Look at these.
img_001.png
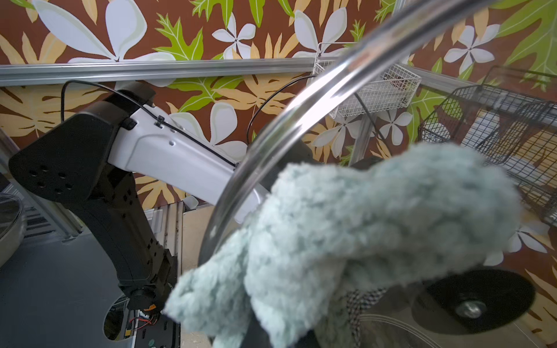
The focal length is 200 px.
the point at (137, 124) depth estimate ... 0.186 m.
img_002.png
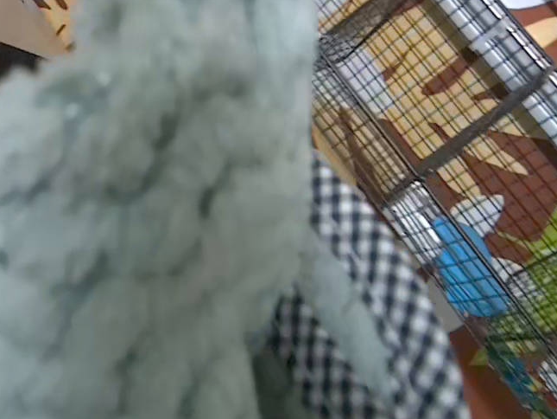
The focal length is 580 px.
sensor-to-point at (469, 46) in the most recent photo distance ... 0.537 m.
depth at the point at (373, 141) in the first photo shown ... 0.791 m.
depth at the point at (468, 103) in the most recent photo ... 0.555 m.
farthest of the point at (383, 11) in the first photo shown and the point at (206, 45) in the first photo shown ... The point at (383, 11) in the first photo shown.
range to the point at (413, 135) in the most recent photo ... 0.586 m.
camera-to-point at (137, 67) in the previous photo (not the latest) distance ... 0.419 m.
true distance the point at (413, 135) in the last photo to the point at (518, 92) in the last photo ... 0.118 m.
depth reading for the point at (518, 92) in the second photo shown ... 0.482 m.
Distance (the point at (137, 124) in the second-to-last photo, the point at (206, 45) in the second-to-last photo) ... 0.366 m.
